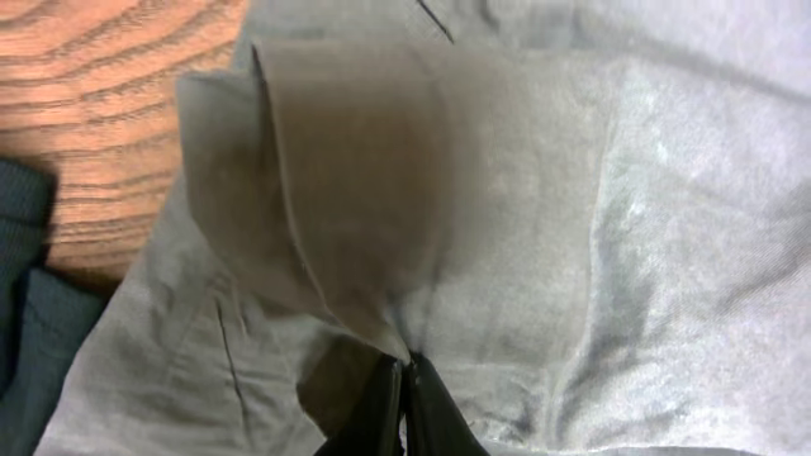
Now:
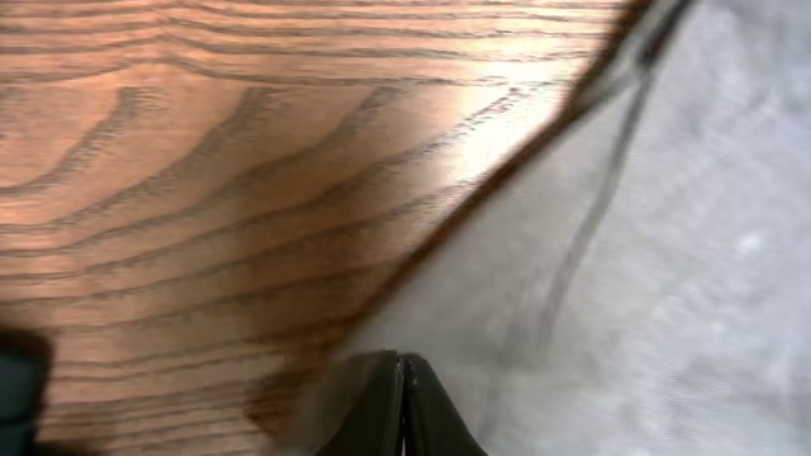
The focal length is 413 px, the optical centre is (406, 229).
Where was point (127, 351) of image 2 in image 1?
[122, 173]
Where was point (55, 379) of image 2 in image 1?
[61, 201]
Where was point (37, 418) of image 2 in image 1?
[48, 237]
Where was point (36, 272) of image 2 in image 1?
[36, 101]
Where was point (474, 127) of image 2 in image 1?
out of view
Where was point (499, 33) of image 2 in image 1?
out of view
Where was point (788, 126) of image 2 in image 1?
out of view
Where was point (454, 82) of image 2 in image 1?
out of view
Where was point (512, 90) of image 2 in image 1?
out of view
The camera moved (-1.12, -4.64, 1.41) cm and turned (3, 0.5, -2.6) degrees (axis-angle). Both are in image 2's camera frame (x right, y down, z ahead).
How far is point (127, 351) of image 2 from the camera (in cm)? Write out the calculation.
Match in image 1: (122, 173)
Lens distortion: small
Corrected for the turn = (122, 173) rotated by (-3, -0.5, 2.6) degrees = (121, 182)
Parallax in y = 182 − 351 = -169 px
Pixels from centre = 182 − 229 = -47 px
Depth = (focal length × move down − pixels from centre × move ahead) ÷ parallax = (413 × (-4.64) − (-47) × 1.41) ÷ (-169) = (-1916.32 − (-66.27)) ÷ (-169) = -1850.05 ÷ (-169) = 10.9 cm
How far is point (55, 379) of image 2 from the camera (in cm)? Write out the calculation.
Match in image 1: (61, 201)
Lens distortion: small
Corrected for the turn = (61, 201) rotated by (-3, -0.5, 2.6) degrees = (57, 207)
Parallax in y = 207 − 379 = -172 px
Pixels from centre = 207 − 229 = -22 px
Depth = (focal length × move down − pixels from centre × move ahead) ÷ parallax = (413 × (-4.64) − (-22) × 1.41) ÷ (-172) = (-1916.32 − (-31.02)) ÷ (-172) = -1885.3 ÷ (-172) = 11.0 cm
